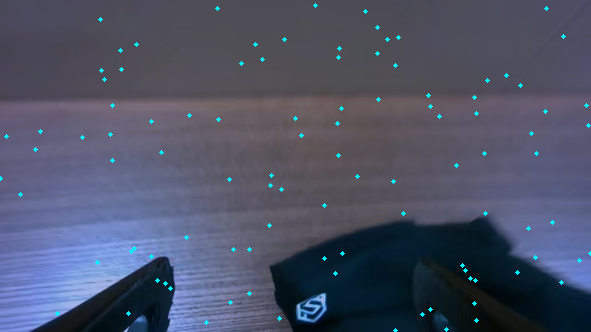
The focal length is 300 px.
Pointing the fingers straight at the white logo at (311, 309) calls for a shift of 0.010 m right and 0.077 m down.
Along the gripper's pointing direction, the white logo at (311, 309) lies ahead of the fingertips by 0.047 m.
